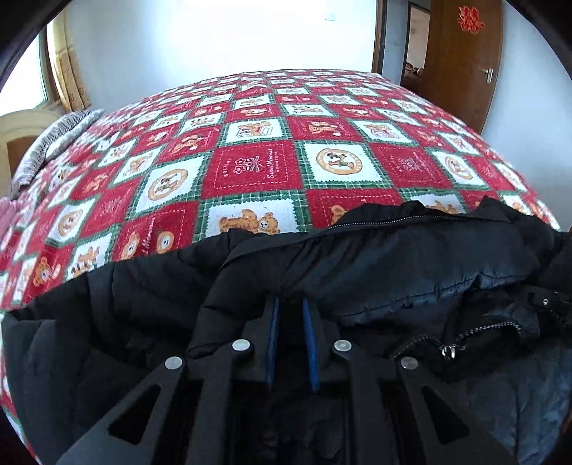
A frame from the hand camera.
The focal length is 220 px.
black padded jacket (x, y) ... <393, 268>
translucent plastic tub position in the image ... no translucent plastic tub visible
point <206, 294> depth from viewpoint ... 11.6 centimeters
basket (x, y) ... basket not visible
